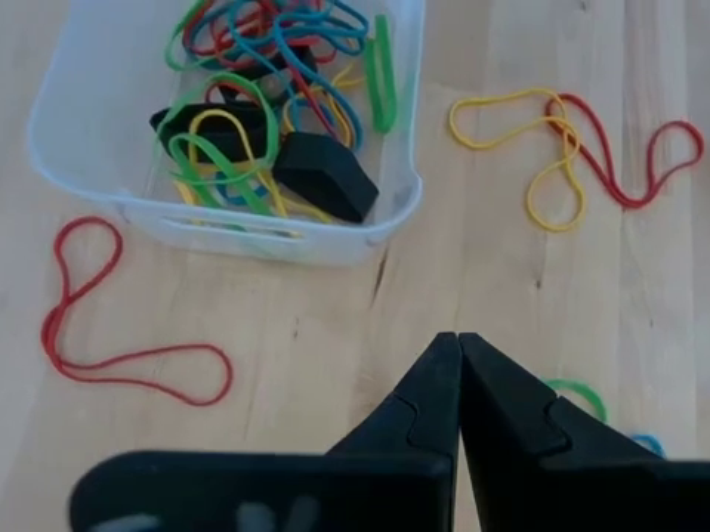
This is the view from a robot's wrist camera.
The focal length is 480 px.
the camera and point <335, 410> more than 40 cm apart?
No.

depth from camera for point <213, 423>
The depth of point <213, 423> is 22.7 cm.

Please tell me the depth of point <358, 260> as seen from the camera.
The distance from the camera to point <358, 260> is 25.4 cm.

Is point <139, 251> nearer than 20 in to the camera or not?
Yes.

